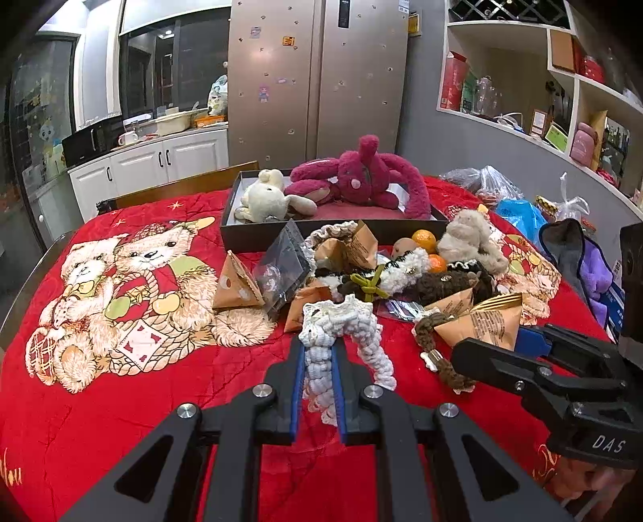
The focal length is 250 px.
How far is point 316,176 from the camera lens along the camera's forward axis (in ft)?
1.23

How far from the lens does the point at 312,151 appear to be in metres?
1.16

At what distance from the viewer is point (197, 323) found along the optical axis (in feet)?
0.69

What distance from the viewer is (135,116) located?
1.28 metres

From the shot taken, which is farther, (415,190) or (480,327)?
(415,190)

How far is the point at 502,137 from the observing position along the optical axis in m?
0.61

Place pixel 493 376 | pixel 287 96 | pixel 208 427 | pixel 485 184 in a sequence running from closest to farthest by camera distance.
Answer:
pixel 208 427, pixel 493 376, pixel 485 184, pixel 287 96

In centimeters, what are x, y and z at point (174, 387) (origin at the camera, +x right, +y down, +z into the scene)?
(-11.5, 8.9, 16.1)

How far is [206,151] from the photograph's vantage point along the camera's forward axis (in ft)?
4.40

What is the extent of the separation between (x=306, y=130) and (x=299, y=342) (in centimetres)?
122.5

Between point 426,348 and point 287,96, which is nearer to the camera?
point 426,348

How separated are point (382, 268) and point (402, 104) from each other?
4.545ft

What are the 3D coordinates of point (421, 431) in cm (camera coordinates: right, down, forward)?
(3.4, 5.1, 6.4)

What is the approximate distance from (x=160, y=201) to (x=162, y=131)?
1.35 metres

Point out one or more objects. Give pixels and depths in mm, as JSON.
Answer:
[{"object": "white scrunchie", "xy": [342, 321], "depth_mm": 115}, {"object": "red cloth", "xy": [121, 402], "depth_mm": 139}]

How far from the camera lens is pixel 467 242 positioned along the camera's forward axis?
0.25 metres

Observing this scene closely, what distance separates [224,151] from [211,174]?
1043 millimetres

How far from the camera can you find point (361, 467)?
12.8 cm
